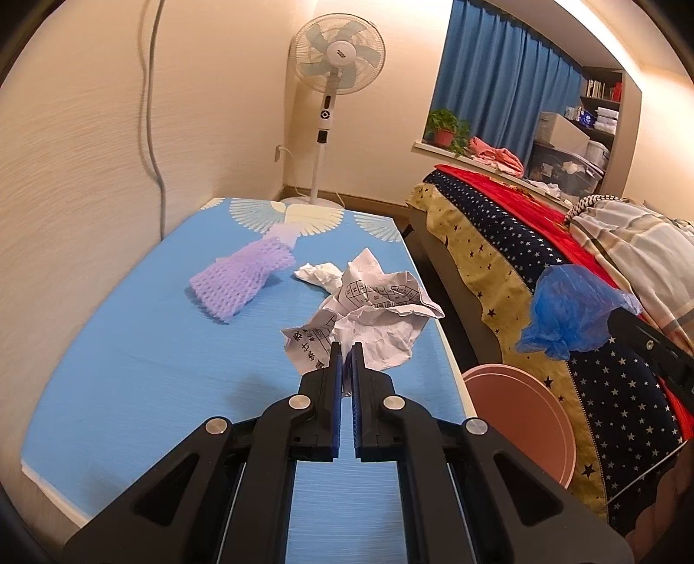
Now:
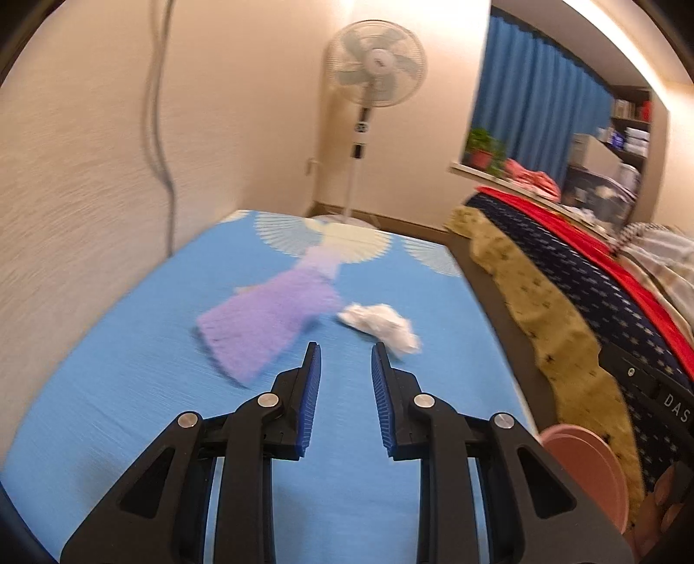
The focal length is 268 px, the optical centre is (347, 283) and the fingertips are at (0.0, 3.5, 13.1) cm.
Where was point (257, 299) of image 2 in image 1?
[233, 263]
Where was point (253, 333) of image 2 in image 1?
[230, 286]
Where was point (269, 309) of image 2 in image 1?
[241, 269]
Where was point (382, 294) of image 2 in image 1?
[330, 256]
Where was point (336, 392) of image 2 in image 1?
[290, 324]
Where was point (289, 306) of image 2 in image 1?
[256, 266]
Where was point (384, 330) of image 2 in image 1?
[327, 280]
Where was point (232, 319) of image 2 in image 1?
[215, 277]
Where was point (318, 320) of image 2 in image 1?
[278, 276]
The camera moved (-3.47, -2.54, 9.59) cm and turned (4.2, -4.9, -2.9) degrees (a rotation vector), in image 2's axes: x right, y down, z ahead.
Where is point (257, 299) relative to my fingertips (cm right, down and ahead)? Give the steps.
Same point in image 1: (233, 263)
Lens distortion: too large to triangulate
Estimated depth ≈ 25.6 cm
Right of the camera ≈ -8.9 cm
Down from the camera ≈ 1.6 cm
From the fingertips = (right, down, depth) − fingertips = (-8.9, 1.6, 25.6) − (0.0, 3.5, 13.1) = (-8.9, -1.9, 12.5) cm
Would the fingertips close on that exact spot? no
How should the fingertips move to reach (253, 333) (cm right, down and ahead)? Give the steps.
Same point in image 1: (230, 286)
Lens distortion: too large to triangulate
Estimated depth ≈ 22.9 cm
Right of the camera ≈ -8.6 cm
Down from the camera ≈ 4.5 cm
From the fingertips = (right, down, depth) − fingertips = (-8.6, 4.5, 22.9) − (0.0, 3.5, 13.1) = (-8.6, 1.0, 9.8) cm
Would the fingertips close on that exact spot? no
